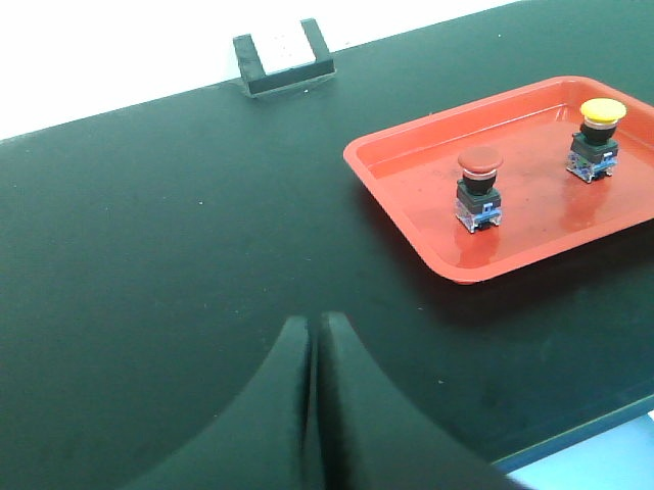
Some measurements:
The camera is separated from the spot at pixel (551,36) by 82.0 centimeters.
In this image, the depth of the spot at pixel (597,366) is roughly 36.5 centimeters.
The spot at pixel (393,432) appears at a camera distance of 7.2 centimeters.
